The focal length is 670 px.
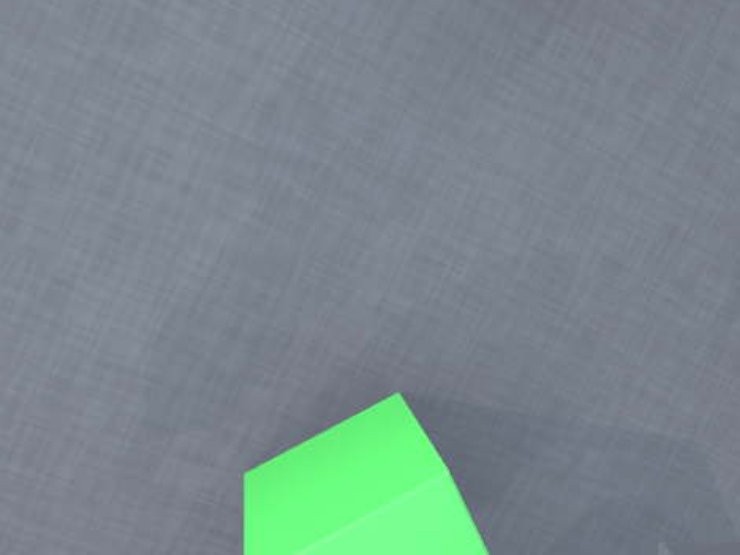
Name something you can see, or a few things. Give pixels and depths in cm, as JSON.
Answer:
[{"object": "cube", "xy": [366, 528], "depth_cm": 10.9}]

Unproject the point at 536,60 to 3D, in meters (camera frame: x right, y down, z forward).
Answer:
(0.035, -0.045, 0.136)

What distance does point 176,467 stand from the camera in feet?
0.455

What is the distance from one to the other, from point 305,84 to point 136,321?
2.25 inches

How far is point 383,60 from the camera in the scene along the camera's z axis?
5.14 inches

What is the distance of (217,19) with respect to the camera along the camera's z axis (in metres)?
0.123

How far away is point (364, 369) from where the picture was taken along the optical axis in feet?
0.467

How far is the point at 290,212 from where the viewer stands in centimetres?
13.3

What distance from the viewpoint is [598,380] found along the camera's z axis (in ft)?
0.503

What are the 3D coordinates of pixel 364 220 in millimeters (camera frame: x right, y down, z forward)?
(-1, -12, 136)

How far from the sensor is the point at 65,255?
4.99 inches

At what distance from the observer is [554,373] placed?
0.495 ft
